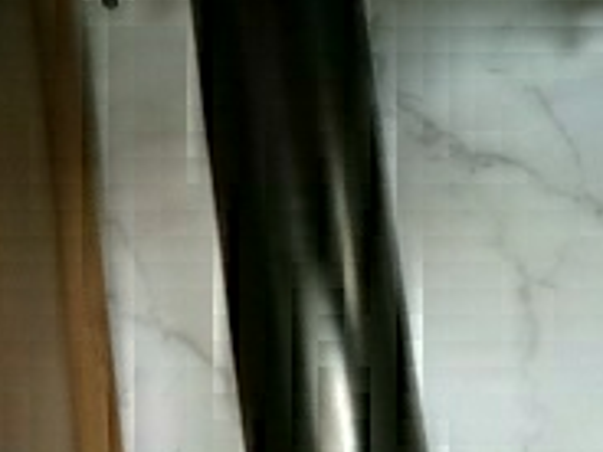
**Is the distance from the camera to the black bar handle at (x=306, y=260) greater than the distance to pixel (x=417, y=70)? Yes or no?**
no

